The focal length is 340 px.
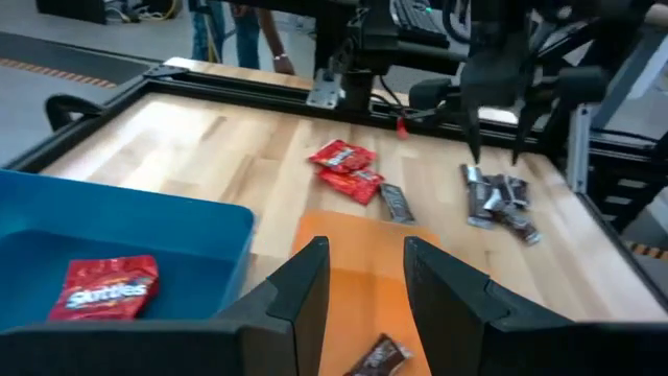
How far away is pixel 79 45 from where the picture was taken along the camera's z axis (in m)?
2.94

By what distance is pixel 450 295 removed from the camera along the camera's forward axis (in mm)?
71

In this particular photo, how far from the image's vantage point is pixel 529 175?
1.797 ft

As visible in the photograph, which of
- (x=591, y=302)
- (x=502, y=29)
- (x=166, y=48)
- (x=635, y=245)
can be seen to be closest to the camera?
(x=502, y=29)

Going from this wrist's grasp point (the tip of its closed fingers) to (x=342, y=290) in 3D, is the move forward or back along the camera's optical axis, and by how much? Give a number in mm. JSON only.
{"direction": "forward", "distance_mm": 218}

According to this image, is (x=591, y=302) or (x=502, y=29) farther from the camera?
(x=591, y=302)

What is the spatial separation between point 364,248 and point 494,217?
213mm

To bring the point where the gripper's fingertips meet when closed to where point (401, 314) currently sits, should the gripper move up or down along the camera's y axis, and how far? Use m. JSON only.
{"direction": "down", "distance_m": 0.097}

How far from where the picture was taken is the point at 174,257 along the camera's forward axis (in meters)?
0.33

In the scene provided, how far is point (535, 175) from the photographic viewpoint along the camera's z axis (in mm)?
550

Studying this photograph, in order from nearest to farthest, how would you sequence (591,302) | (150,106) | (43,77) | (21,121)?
(591,302) < (150,106) < (21,121) < (43,77)

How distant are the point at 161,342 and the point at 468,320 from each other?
0.175 ft

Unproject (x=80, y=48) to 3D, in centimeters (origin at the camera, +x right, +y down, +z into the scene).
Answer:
(-220.6, -122.9, 288.1)

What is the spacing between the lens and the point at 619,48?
1.621 ft

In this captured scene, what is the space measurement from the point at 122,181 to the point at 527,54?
461 mm

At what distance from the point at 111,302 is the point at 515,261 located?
406mm

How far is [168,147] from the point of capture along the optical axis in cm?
47.4

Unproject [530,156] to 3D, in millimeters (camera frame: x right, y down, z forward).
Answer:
(348, -63, 605)

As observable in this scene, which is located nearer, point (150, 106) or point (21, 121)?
point (150, 106)

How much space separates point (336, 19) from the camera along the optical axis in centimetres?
58.0

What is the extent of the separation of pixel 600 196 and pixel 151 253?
2.471ft

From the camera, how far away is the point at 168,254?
33.1 cm

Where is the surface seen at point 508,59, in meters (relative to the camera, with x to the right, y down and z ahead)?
(0.157, -0.121, 0.308)

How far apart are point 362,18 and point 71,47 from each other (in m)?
3.45

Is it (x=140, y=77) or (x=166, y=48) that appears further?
(x=166, y=48)

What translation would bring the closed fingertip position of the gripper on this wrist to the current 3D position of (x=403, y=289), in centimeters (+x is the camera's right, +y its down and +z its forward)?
(5.6, 7.9, 22.8)

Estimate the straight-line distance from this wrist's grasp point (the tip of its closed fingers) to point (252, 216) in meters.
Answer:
0.21
